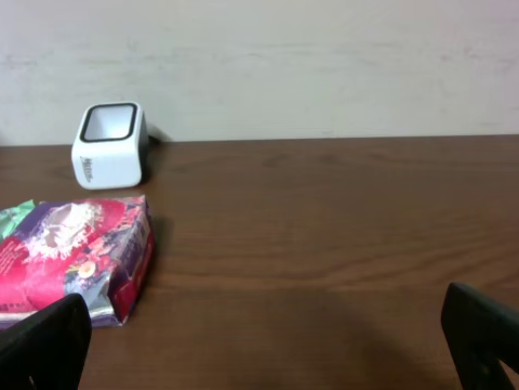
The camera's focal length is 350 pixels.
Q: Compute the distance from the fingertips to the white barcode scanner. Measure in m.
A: Approximately 0.43 m.
